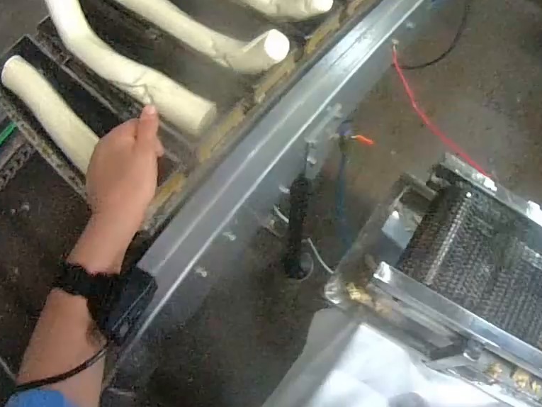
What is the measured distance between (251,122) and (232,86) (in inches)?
2.76

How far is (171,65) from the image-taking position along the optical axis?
0.59 m

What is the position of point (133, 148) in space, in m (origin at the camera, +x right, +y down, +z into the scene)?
(-0.143, -0.053, 0.430)

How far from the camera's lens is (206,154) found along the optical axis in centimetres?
52.2

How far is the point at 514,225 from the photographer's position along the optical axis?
21.82 inches

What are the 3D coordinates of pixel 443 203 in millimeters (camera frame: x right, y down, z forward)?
(240, 1, 577)

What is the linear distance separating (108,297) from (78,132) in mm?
246

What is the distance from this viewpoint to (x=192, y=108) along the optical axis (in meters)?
0.54

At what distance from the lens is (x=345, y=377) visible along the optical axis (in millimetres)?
568

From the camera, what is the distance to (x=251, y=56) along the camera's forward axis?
54.2cm

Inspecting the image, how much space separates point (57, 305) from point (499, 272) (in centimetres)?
53.4

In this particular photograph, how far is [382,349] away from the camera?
63.6 cm

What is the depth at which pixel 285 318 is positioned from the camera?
1353mm

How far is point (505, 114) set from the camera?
5.071 feet

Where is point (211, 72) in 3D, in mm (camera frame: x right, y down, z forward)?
(-89, -179, 589)
